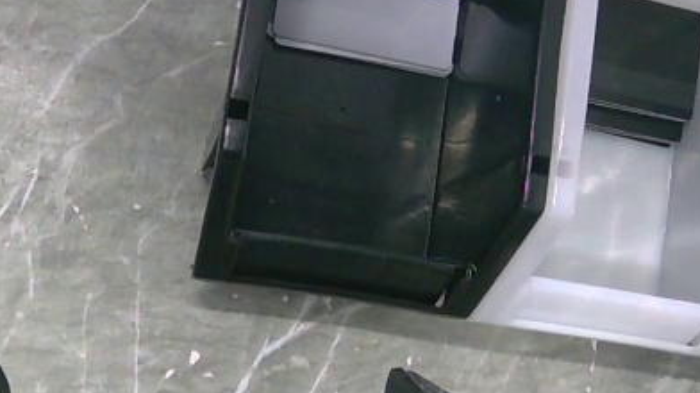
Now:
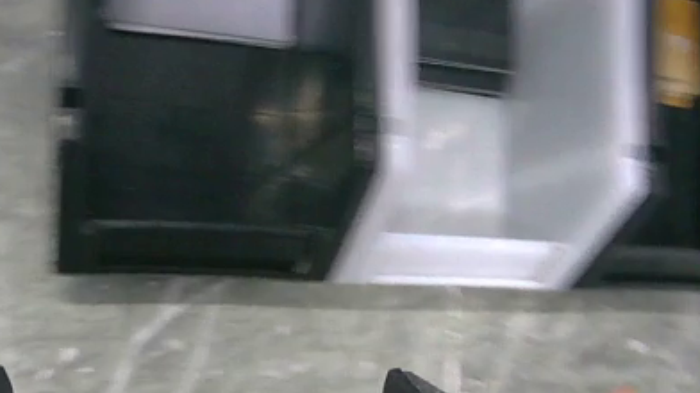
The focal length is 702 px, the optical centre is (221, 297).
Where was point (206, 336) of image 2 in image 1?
[330, 358]
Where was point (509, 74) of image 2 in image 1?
[684, 123]
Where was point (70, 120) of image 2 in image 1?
[228, 130]
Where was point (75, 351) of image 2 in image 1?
[201, 354]
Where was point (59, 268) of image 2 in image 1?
[195, 272]
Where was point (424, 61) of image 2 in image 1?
[592, 102]
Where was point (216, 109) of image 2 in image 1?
[368, 132]
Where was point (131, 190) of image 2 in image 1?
[274, 203]
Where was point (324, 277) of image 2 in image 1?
[462, 315]
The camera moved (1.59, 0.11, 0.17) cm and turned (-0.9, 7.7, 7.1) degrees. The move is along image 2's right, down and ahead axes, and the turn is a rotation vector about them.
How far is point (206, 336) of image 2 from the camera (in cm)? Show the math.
Same point in image 1: (330, 358)
Lens distortion: small
With the camera's turn undone = (330, 358) rotated by (0.9, -7.7, -7.1) degrees = (241, 338)
Disparity in x = 241 - 206 = 35 px
Pixels from centre = 241 - 221 = 20 px
Depth = (focal length * move right - pixels from centre * move ahead) / disparity = (702 * 1.59 - 20 * 0.17) / 35 = (1116.18 - 3.4) / 35 = 1112.78 / 35 = 31.8 cm
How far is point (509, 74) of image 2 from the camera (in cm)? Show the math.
Same point in image 1: (684, 123)
Lens distortion: too large to triangulate
Estimated depth: about 36.0 cm
